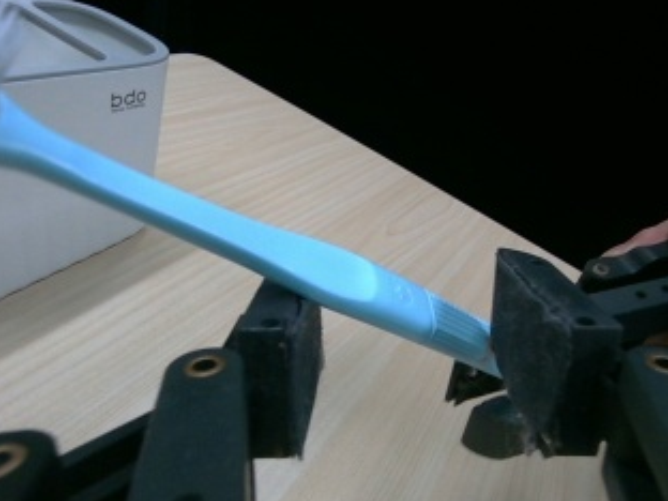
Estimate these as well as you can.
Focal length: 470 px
- Camera distance of pixel <279, 247>? Tell me briefly.
- Close to 87 millimetres.
- In this picture, how far from the camera is pixel <161, 54>? Tell me briefly.
- Somewhere near 237 millimetres.
- I need the actual distance from pixel <609, 429> to pixel <161, 54>, not the on-screen one. Tell me briefly.
- Around 246 millimetres.
